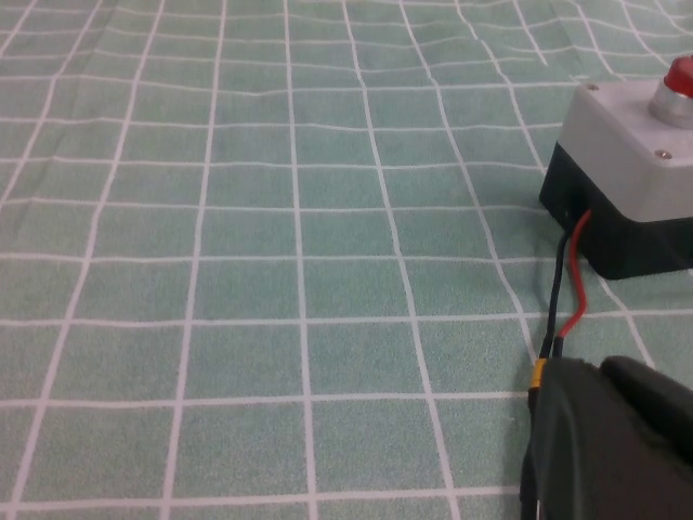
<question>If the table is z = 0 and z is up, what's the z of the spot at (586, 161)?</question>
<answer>It's 0.040m up.</answer>
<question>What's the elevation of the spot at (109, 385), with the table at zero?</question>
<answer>It's 0.000m up.</answer>
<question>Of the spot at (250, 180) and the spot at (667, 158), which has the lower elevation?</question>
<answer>It's the spot at (250, 180).</answer>
